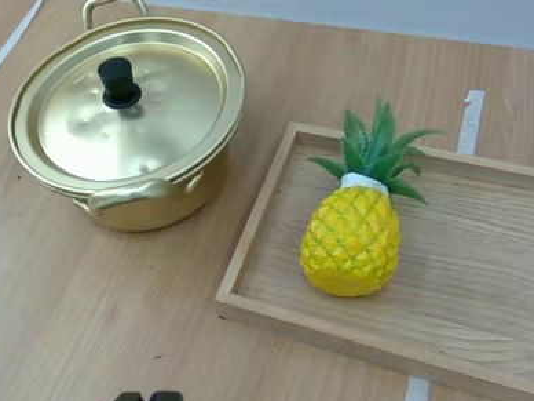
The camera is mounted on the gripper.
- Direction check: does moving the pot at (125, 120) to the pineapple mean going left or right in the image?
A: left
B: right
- B
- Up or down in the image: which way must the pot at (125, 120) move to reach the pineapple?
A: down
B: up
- A
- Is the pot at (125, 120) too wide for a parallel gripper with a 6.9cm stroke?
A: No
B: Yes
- B
